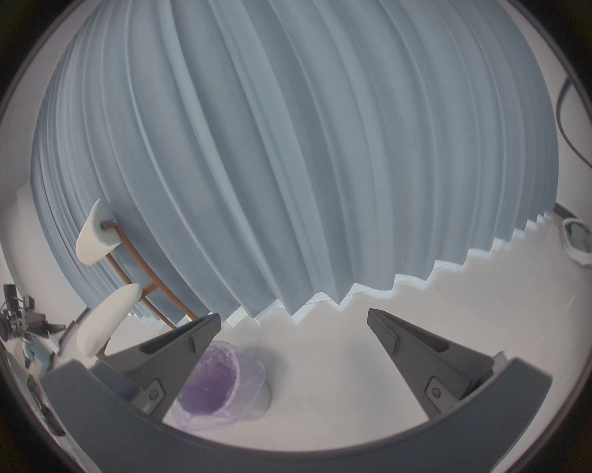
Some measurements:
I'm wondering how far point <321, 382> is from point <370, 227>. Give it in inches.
21.5 in
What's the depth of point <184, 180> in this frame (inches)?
17.2 in
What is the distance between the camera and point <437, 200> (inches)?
16.6 in
